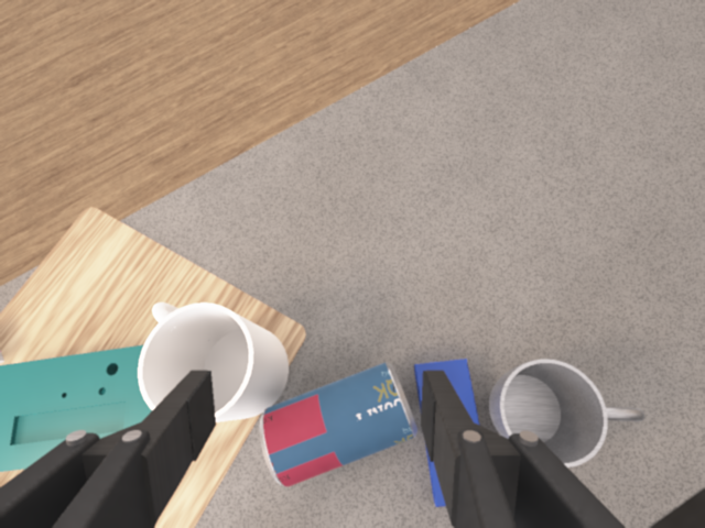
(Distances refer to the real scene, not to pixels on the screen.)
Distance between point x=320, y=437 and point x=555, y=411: 213 mm
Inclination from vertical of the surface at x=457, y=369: 90 degrees
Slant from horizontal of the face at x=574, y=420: 83 degrees
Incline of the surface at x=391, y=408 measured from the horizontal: 8 degrees
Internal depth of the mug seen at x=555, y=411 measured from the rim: 64 mm
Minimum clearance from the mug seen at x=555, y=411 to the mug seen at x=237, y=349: 187 mm
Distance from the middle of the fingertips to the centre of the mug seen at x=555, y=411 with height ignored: 148 mm
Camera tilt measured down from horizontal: 70 degrees
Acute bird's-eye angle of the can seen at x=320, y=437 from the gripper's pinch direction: 20 degrees
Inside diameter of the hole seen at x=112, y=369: 12 mm
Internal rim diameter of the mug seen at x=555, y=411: 71 mm
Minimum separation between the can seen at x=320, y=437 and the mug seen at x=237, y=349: 5 mm
